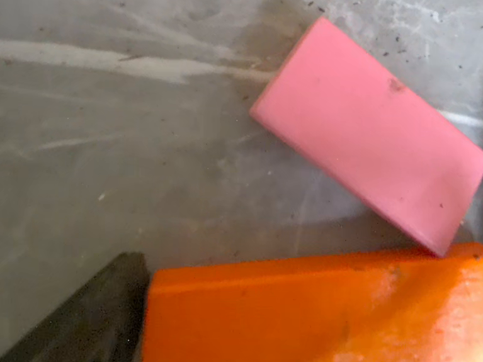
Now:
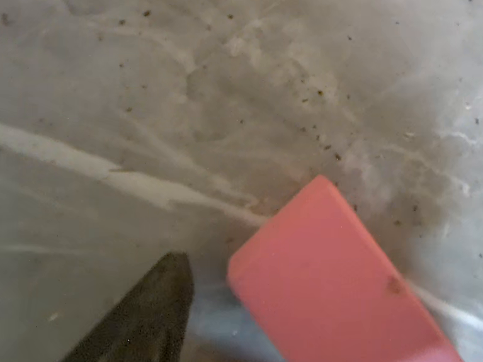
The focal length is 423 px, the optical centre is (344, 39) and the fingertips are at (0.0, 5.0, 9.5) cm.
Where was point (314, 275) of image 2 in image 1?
[328, 83]
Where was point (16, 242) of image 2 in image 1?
[48, 140]
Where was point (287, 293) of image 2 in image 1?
[309, 104]
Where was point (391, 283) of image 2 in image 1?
[393, 83]
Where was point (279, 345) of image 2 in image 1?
[313, 151]
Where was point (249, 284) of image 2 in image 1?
[274, 110]
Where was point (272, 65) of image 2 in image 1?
out of view
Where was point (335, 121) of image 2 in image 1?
out of view
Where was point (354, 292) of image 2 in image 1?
[365, 95]
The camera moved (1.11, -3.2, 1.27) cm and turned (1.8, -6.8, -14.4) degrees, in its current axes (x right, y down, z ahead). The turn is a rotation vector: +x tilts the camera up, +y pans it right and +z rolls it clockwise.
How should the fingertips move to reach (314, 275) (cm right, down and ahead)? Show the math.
In image 1: (328, 83)
Lens distortion: small
Corrected for the turn = (328, 83) rotated by (-1.8, 6.8, 14.4) degrees = (366, 97)
Shift in y = 97 - 275 = -178 px
Pixels from centre = 97 - 39 = 58 px
Depth = (focal length * move down - pixels from centre * move ahead) / shift = (423 * (-3.2) - 58 * 1.27) / (-178) = (-1353.6 - 73.66) / (-178) = -1427.26 / (-178) = 8.0 cm
Right of the camera: about -0.6 cm
Down from the camera: about 4.2 cm
From the fingertips = (right, down, depth) - fingertips = (-0.6, 4.2, 8.0) - (0.0, 5.0, 9.5) = (-0.6, -0.8, -1.5) cm
Between the fingers? maybe
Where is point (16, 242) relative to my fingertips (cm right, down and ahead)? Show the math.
In image 1: (48, 140)
Lens distortion: small
Corrected for the turn = (48, 140) rotated by (-1.8, 6.8, 14.4) degrees = (100, 80)
Shift in y = 80 - 242 = -162 px
Pixels from centre = 80 - 39 = 41 px
Depth = (focal length * move down - pixels from centre * move ahead) / shift = (423 * (-3.2) - 41 * 1.27) / (-162) = (-1353.6 - 52.07) / (-162) = -1405.67 / (-162) = 8.7 cm
Right of the camera: about -6.7 cm
Down from the camera: about 3.9 cm
From the fingertips = (right, down, depth) - fingertips = (-6.7, 3.9, 8.7) - (0.0, 5.0, 9.5) = (-6.7, -1.1, -0.8) cm
Between the fingers? no
